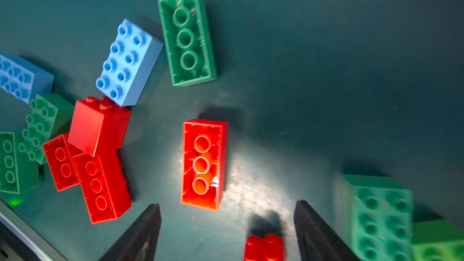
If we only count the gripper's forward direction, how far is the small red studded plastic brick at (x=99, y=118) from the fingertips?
7.3 cm
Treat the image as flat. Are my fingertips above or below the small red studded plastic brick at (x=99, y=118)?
Below
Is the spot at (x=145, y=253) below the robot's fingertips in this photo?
Yes
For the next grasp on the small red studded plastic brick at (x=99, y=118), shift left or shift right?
Left
